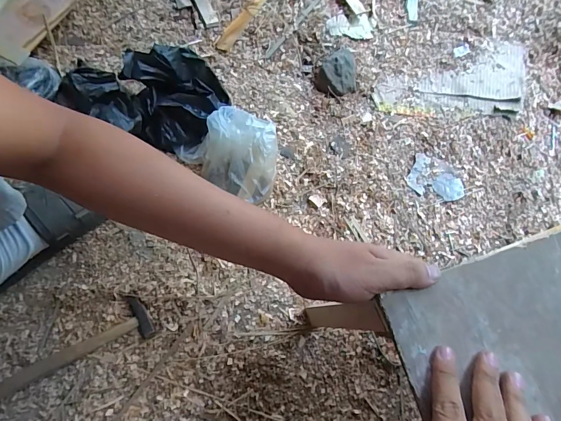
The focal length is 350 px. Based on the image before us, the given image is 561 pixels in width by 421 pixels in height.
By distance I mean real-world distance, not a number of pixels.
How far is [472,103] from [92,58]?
76.0 cm

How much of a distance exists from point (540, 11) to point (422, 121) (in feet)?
1.30

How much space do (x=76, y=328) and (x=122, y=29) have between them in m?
0.58

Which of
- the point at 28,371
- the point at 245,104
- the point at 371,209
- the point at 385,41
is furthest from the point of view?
the point at 385,41

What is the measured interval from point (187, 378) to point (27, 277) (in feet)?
1.00

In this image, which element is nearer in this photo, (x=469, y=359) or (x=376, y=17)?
(x=469, y=359)

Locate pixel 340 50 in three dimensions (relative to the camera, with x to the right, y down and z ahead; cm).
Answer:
(12.3, -32.7, 71.8)

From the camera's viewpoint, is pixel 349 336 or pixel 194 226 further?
pixel 349 336

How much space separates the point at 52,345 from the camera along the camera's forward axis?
0.50 m

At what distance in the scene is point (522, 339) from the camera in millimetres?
303

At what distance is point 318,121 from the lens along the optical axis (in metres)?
0.69

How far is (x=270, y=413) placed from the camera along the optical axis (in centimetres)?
50.0

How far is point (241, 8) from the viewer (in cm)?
75.2

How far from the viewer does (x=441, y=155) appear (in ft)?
2.21

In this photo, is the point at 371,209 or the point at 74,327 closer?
the point at 74,327

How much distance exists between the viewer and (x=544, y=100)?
73.0 centimetres

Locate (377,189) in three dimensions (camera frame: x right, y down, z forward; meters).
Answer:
(0.173, -0.037, 0.627)

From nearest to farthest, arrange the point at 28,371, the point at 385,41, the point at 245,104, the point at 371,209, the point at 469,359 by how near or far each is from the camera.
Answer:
1. the point at 469,359
2. the point at 28,371
3. the point at 371,209
4. the point at 245,104
5. the point at 385,41

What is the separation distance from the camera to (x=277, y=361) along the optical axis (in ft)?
1.70

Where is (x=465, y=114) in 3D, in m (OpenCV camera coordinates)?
(0.367, -0.192, 0.698)

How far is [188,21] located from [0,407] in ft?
2.42

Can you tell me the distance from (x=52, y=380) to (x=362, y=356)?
17.63 inches

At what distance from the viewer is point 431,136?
68.5 cm
